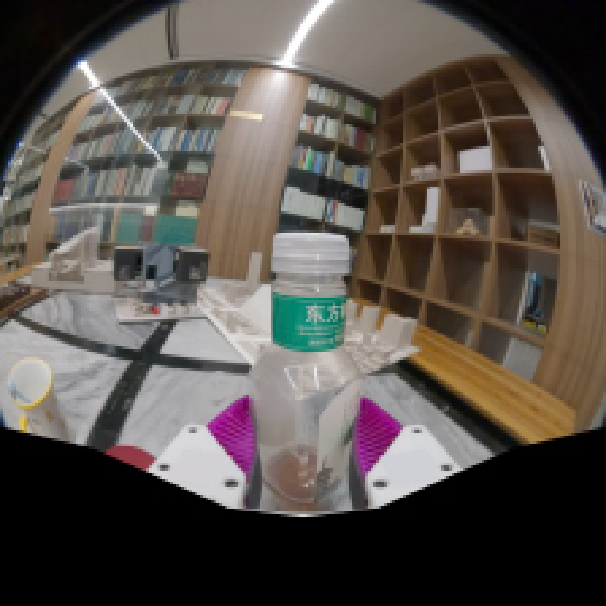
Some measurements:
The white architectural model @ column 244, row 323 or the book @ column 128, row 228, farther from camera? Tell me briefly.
The book, I'd say.
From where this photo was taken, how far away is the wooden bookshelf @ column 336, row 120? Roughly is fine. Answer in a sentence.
The wooden bookshelf @ column 336, row 120 sits about 210 centimeters away.
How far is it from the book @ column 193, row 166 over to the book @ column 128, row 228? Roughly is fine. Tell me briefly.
Estimated: 95 centimeters.
